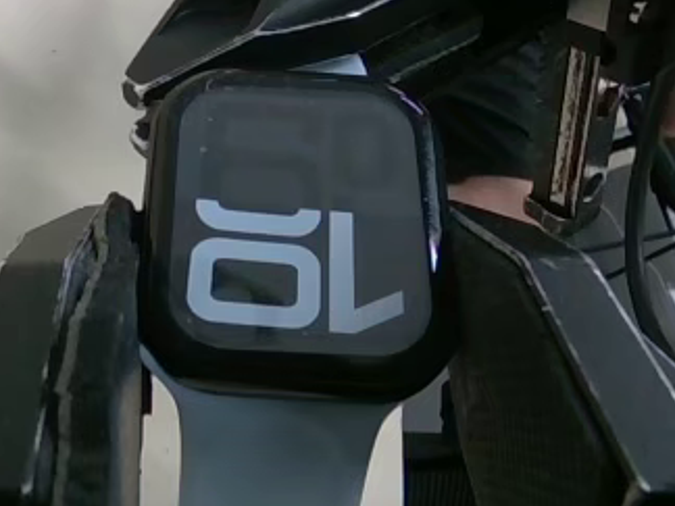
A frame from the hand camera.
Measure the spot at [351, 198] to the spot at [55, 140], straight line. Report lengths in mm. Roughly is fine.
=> About 123 millimeters.
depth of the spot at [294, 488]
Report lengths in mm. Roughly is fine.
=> It's 90 millimeters away.
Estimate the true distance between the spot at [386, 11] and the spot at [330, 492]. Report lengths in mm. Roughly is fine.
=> Roughly 58 millimeters in a straight line.
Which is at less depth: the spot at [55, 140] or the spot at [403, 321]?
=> The spot at [403, 321] is the nearer one.
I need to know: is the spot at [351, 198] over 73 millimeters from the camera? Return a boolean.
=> True
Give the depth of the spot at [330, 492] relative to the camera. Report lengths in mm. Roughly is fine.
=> The camera is 91 millimeters from the spot at [330, 492].
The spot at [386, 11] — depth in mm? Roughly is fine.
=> Around 101 millimeters.
